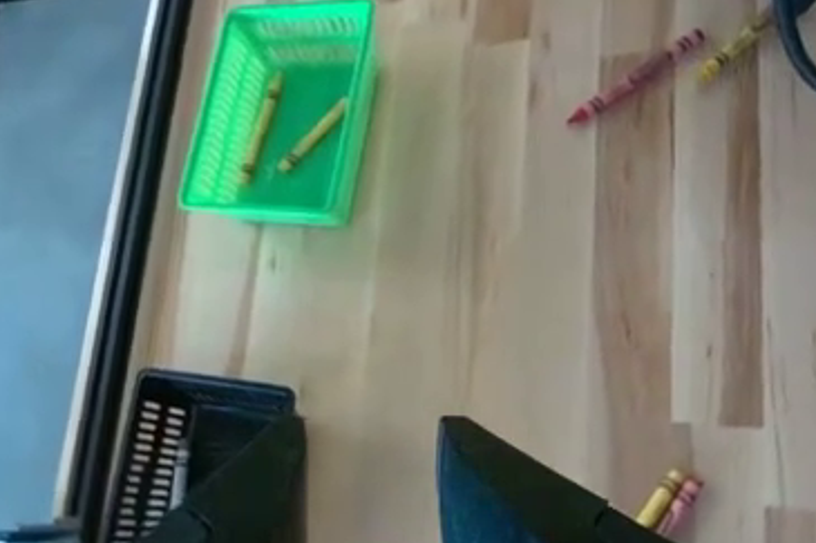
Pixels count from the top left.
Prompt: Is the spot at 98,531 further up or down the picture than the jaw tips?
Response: down

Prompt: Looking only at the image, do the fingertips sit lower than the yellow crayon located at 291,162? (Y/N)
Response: Y

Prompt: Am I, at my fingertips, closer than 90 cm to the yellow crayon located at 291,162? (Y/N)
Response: Y

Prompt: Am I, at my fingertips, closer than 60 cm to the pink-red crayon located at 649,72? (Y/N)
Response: Y

